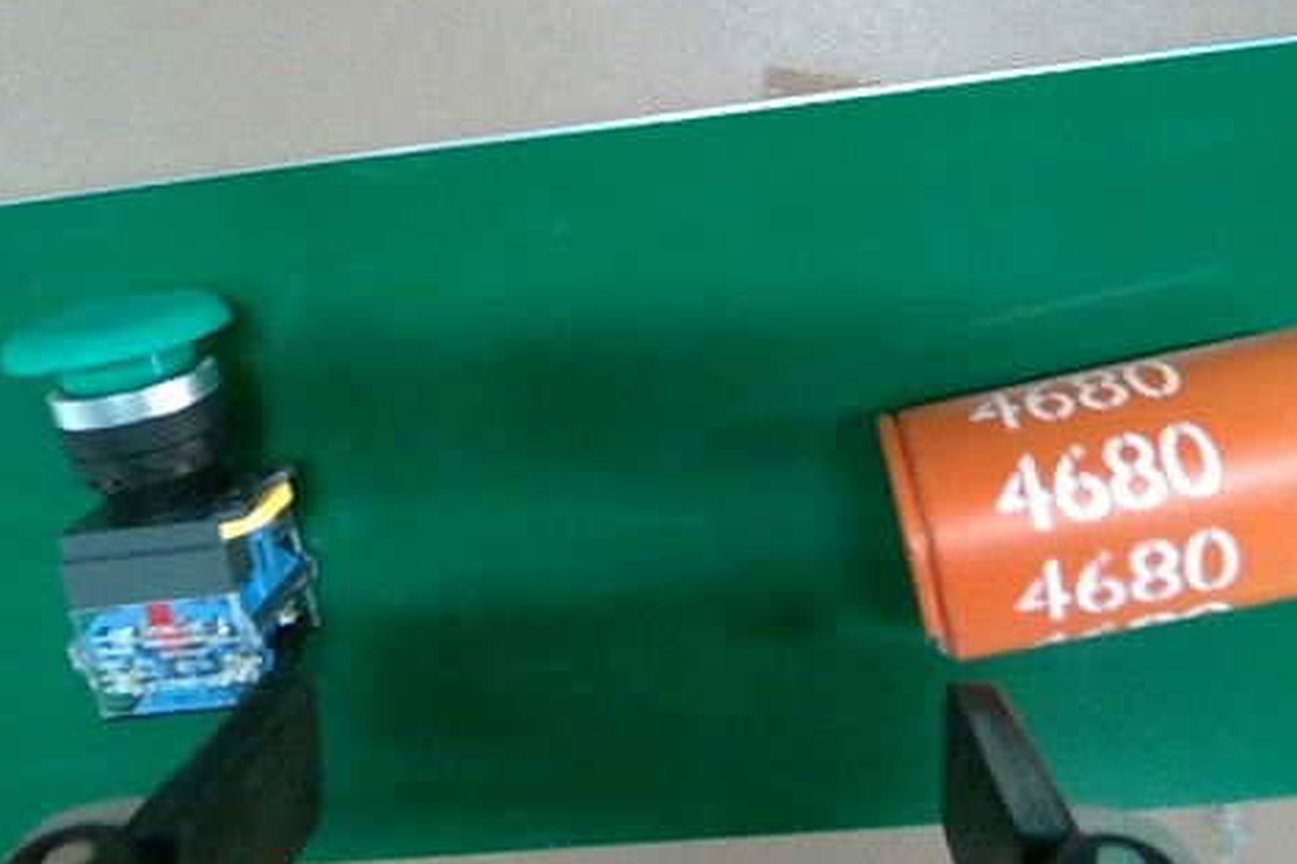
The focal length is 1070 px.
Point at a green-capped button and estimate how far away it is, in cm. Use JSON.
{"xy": [131, 343], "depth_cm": 19.4}
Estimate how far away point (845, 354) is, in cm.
20.4
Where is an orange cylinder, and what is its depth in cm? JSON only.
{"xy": [1229, 476], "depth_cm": 17.3}
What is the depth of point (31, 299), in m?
0.21
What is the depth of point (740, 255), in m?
0.20
